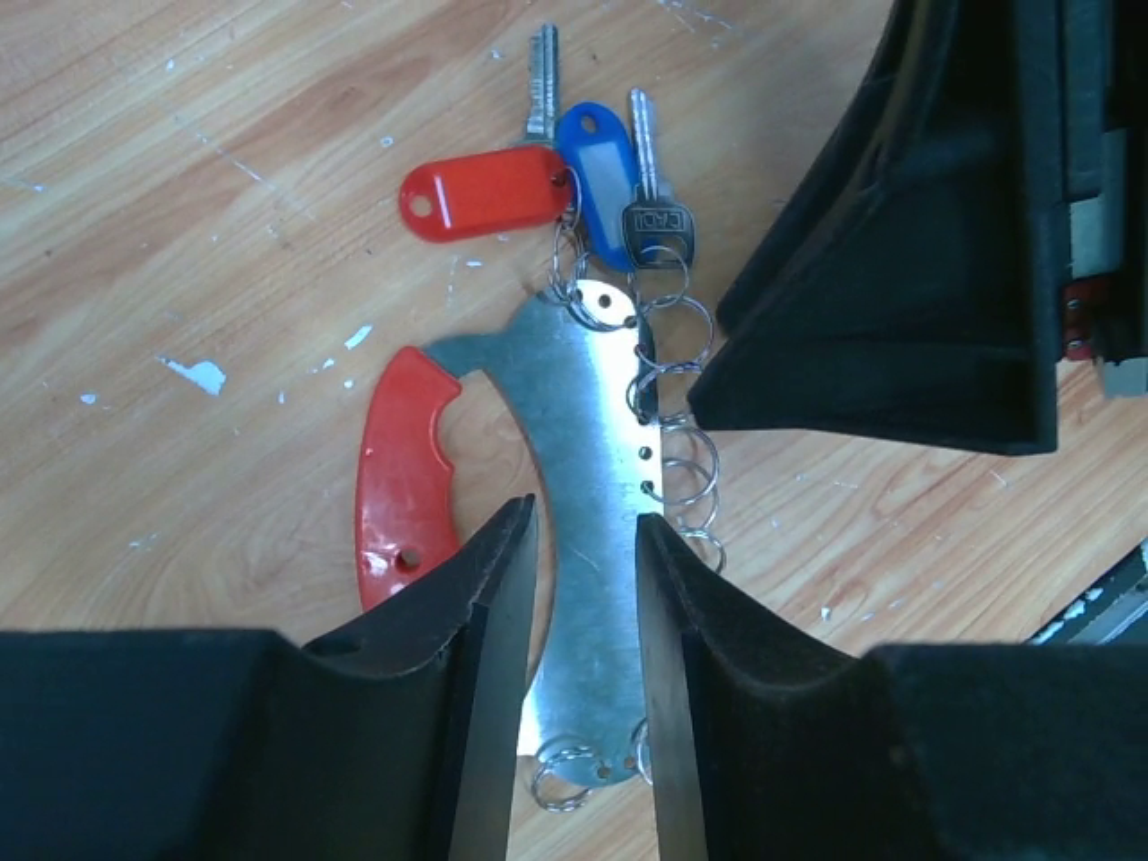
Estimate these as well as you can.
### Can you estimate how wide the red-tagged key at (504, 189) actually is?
0.021 m

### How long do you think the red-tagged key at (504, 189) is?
0.047 m

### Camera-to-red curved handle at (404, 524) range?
0.196 m

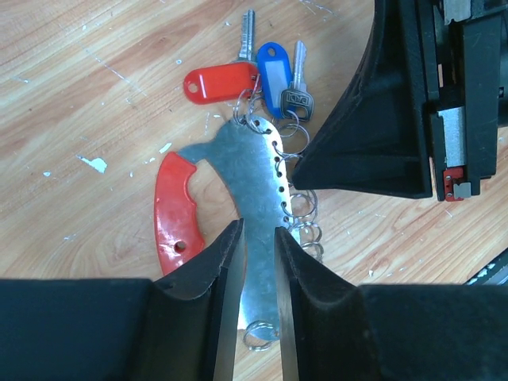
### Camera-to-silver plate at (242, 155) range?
0.202 m

